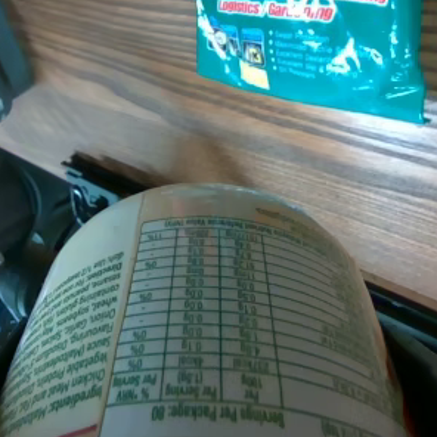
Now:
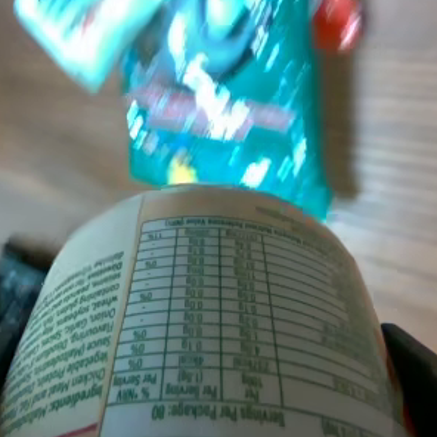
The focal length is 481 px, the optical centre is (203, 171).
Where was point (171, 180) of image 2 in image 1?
[242, 81]
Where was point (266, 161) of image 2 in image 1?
[350, 55]
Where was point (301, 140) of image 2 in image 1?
[392, 29]
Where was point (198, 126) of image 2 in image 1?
[272, 15]
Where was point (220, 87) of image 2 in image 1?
out of view
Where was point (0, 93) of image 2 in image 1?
out of view
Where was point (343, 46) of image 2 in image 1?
out of view
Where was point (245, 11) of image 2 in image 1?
out of view
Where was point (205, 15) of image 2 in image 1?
out of view
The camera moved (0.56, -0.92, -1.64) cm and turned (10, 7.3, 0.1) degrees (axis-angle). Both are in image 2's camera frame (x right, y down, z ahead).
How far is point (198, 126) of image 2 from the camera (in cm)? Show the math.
Same point in image 1: (272, 15)
Lens distortion: small
With the camera's turn undone = (272, 15) rotated by (-10, -7.3, -0.1) degrees = (208, 105)
Disparity in y = 105 - 126 = -21 px
Pixels from centre = 105 - 171 = -66 px
Depth = (focal length * move down - pixels from centre * move ahead) / disparity = (481 * (-0.92) - (-66) * (-1.64)) / (-21) = (-442.52 - 108.24) / (-21) = -550.76 / (-21) = 26.2 cm
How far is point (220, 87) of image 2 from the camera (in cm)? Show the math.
Same point in image 1: out of view, so can't triangulate
Estimated depth ≈ 23.4 cm
